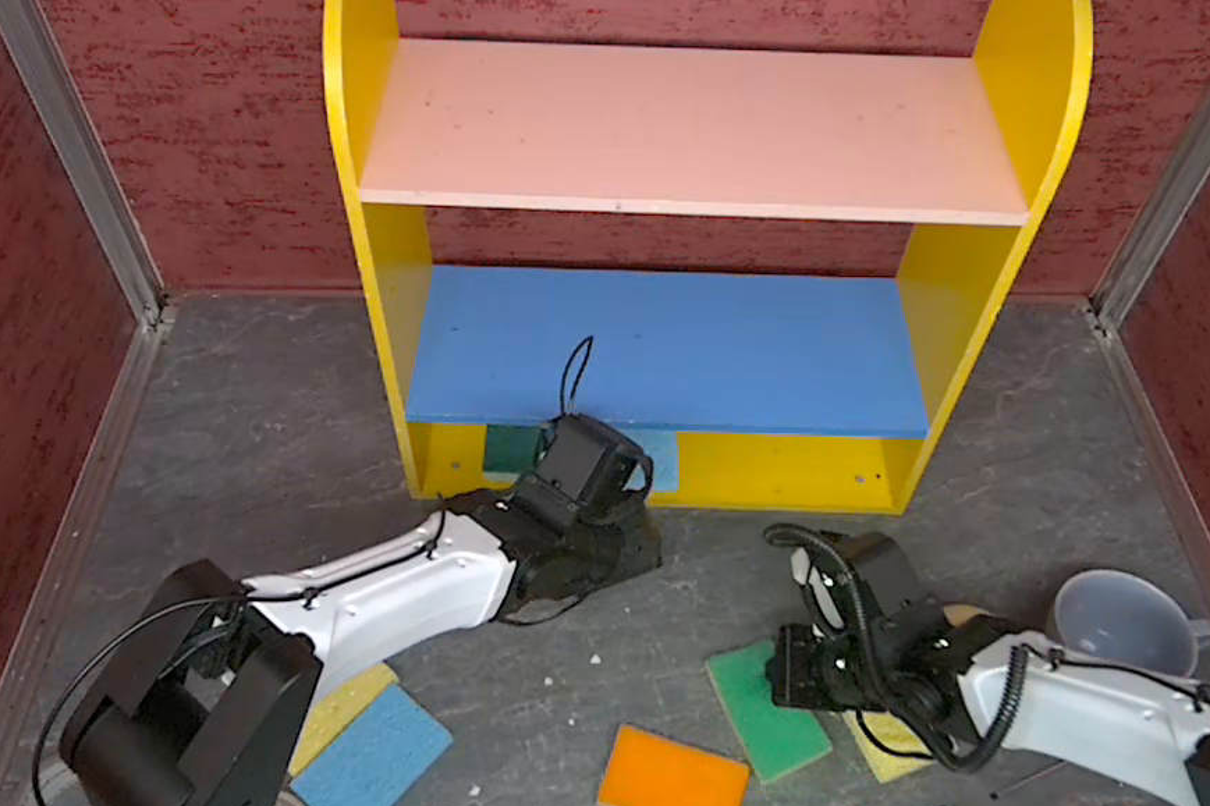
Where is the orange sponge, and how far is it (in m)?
(671, 785), 0.856 m
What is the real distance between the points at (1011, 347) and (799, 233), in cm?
28.8
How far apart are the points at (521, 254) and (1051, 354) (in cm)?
64.4
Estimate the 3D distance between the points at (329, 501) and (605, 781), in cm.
40.6
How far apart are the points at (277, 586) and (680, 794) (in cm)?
47.4
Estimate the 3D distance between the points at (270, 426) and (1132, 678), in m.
0.860
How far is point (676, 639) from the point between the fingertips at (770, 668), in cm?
9.2
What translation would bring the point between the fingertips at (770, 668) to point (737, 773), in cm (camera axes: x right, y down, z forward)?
-3.9, 7.4, -5.6
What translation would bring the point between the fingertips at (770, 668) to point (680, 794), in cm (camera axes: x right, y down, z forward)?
-8.9, 8.8, -6.6
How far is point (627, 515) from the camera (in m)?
0.821
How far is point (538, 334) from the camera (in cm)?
100.8
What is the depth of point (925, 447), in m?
0.953
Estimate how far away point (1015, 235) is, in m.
0.752
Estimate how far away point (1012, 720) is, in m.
0.571
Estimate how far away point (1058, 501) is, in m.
1.060
